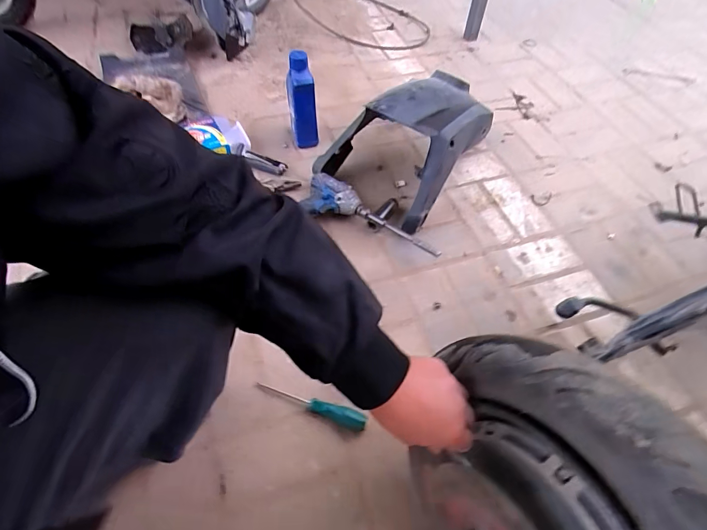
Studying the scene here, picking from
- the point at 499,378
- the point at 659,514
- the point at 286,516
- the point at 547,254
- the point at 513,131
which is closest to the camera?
the point at 659,514

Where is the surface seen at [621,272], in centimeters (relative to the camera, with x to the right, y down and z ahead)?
(55.3, 1.6, 79.7)

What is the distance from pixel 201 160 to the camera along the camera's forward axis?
0.926 ft

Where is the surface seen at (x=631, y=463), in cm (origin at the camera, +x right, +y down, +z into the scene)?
(19.6, 14.0, 27.2)

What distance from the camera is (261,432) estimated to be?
23.58 inches

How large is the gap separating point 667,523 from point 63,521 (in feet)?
1.511

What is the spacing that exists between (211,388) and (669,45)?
1.803m

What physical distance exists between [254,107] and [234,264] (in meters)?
0.899

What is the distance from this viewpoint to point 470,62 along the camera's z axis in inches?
46.05

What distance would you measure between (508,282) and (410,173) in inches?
13.30

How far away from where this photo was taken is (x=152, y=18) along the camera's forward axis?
1097 millimetres

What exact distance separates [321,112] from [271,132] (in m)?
0.140

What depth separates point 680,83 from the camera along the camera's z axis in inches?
45.28

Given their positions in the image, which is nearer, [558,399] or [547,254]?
[558,399]

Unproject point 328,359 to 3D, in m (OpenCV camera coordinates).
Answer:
(-0.020, 0.076, 0.308)

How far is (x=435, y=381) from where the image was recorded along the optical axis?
36.6 centimetres

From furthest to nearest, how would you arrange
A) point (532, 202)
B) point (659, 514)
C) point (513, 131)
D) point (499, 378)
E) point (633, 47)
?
1. point (633, 47)
2. point (513, 131)
3. point (532, 202)
4. point (499, 378)
5. point (659, 514)

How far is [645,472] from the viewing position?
0.869ft

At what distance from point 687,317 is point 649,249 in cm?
52.5

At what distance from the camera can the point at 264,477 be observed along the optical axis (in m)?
0.569

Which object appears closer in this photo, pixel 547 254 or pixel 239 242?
pixel 239 242

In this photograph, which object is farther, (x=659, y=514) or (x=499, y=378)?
(x=499, y=378)

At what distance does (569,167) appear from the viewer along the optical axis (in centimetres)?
95.7
